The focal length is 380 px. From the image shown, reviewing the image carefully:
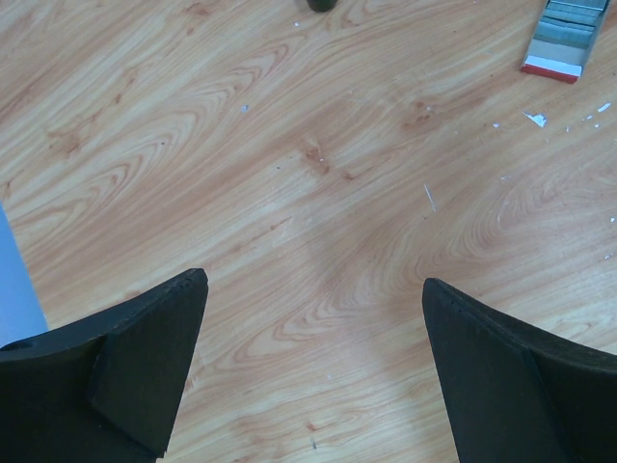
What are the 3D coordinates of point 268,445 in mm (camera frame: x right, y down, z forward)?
(-39, 179, 318)

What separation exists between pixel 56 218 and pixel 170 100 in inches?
6.72

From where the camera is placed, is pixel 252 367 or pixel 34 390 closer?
pixel 34 390

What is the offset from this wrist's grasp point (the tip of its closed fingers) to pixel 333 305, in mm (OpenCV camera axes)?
(16, 39, 157)

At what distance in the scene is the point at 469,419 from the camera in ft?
0.336

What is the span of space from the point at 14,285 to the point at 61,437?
42.1 cm

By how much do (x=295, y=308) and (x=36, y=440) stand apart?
253mm

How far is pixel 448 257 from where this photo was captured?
0.284 m

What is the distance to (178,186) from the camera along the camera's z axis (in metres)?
0.344

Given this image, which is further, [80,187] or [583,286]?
[80,187]

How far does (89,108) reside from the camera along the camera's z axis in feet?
1.219

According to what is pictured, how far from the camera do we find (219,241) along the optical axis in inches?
13.10

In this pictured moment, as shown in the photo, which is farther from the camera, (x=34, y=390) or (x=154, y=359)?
(x=154, y=359)

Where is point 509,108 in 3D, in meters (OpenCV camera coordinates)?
(0.144, -0.093, 0.276)

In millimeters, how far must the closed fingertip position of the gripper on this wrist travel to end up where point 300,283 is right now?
166

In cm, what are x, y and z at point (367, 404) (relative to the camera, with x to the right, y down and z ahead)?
(4.2, 13.5, 29.7)

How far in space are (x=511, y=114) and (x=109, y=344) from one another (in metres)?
0.294

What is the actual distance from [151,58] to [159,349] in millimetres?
337

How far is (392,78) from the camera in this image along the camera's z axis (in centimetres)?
29.7

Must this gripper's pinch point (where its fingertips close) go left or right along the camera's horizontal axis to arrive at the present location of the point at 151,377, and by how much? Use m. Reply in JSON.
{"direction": "left", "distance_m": 0.044}

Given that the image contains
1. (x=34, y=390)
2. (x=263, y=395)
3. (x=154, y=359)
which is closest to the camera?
(x=34, y=390)

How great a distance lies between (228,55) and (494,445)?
34.5 centimetres

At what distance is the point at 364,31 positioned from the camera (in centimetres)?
30.4

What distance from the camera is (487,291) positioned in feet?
0.909

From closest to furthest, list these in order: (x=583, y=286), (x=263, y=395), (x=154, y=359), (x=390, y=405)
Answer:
(x=154, y=359)
(x=583, y=286)
(x=390, y=405)
(x=263, y=395)

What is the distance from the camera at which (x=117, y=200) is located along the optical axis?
0.361 meters

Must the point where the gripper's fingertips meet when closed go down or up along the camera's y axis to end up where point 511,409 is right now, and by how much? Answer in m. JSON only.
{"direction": "down", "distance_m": 0.019}
